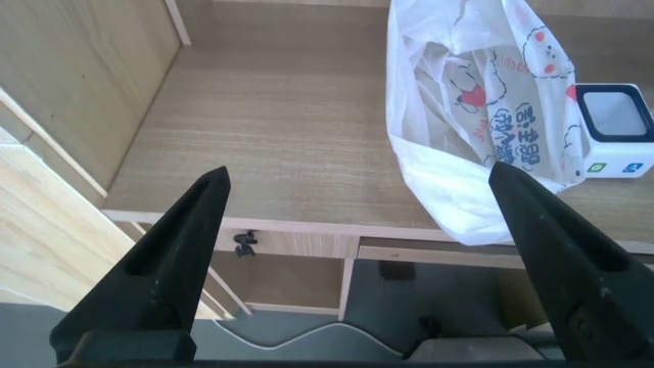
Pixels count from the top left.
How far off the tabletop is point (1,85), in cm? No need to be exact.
16 centimetres
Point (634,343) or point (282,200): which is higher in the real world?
point (634,343)
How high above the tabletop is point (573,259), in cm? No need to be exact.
28 centimetres
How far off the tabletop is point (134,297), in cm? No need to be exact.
28 centimetres
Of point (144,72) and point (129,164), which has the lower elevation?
point (129,164)
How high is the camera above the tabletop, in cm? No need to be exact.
35 centimetres
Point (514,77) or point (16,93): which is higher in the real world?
point (16,93)
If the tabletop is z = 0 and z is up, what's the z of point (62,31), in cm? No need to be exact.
15 centimetres
